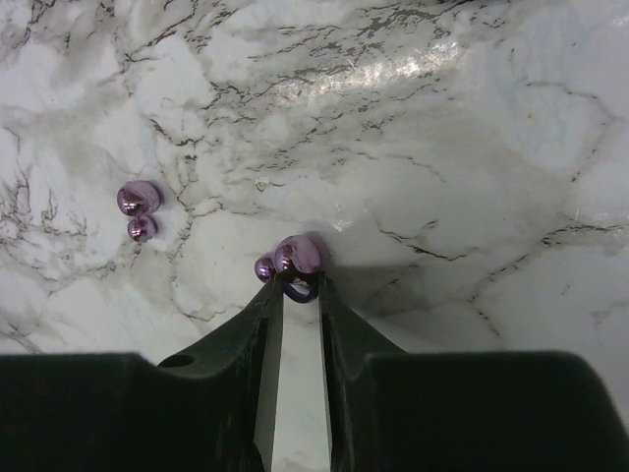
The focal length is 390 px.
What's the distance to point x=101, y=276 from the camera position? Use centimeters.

23.3 cm

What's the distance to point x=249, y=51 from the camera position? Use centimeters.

13.5 cm

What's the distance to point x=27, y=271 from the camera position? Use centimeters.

28.1 cm

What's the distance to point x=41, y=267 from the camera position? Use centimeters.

26.8 cm

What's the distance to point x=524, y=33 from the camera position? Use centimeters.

9.6 cm

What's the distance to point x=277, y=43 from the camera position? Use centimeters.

12.9 cm

